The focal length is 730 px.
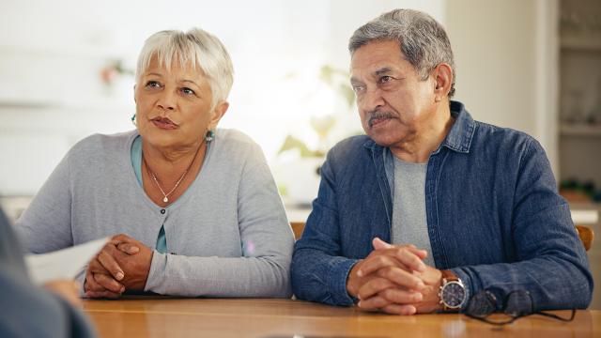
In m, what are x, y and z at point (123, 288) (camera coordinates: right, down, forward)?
(-0.39, 0.27, 1.63)

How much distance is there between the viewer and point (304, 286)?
5.50ft

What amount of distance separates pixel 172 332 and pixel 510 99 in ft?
11.3

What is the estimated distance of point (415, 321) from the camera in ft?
4.35

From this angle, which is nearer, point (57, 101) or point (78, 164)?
point (78, 164)

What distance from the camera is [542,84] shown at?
4.23 meters

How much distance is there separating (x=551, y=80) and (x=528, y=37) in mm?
285

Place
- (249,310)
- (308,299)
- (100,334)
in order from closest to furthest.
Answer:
(100,334) < (249,310) < (308,299)

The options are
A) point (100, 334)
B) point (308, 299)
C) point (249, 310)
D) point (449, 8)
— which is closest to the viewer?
point (100, 334)

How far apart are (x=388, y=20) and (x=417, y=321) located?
0.80 m

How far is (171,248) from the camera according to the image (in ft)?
6.12

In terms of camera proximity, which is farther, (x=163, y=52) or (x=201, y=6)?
(x=201, y=6)

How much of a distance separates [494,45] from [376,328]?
328 cm

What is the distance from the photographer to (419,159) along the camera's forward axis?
187 centimetres

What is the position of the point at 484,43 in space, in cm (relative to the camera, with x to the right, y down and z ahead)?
(105, -71, 418)

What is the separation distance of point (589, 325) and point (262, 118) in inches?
137

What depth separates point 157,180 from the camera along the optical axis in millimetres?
1952

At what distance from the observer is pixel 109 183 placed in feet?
6.33

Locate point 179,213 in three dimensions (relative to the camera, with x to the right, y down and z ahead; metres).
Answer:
(-0.31, 0.11, 1.88)

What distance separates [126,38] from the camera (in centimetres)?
466

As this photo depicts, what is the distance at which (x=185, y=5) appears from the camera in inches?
183

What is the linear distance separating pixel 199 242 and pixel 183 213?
0.09 m

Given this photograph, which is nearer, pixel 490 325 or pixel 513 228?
pixel 490 325
